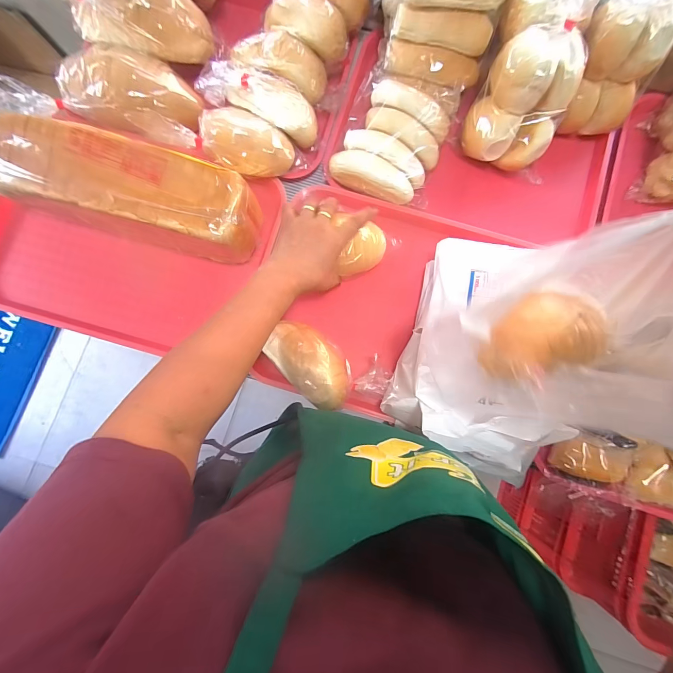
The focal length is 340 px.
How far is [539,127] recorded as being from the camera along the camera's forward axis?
0.456 metres

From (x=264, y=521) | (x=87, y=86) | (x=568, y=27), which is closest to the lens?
(x=264, y=521)

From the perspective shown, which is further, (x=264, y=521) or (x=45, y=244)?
(x=45, y=244)

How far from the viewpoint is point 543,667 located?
16.7 centimetres

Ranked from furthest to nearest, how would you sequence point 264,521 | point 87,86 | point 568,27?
point 87,86 > point 568,27 > point 264,521

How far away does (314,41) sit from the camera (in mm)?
462

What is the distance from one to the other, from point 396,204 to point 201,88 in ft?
1.022

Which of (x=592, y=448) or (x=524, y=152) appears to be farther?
(x=524, y=152)

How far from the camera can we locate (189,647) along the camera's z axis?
14.2 cm

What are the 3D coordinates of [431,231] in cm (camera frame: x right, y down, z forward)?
(13.8, -15.3, 49.2)

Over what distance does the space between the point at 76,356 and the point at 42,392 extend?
0.580 feet

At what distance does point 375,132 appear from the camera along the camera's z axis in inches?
18.75

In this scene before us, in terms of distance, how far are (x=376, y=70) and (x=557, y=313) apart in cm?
42.4

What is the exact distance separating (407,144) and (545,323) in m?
0.321

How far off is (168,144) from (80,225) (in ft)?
0.594

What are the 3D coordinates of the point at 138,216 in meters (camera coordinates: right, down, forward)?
(-0.237, -0.144, 0.405)

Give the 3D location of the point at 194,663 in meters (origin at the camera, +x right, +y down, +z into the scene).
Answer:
(-0.058, 0.134, 0.138)

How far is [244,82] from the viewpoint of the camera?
46.0 centimetres

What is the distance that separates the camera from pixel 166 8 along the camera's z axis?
0.446 meters

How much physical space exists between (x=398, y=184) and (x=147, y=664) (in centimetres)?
50.7

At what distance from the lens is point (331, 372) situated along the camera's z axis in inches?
15.87

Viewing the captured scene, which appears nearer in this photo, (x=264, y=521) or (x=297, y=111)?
(x=264, y=521)

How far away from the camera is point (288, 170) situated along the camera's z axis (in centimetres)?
50.2
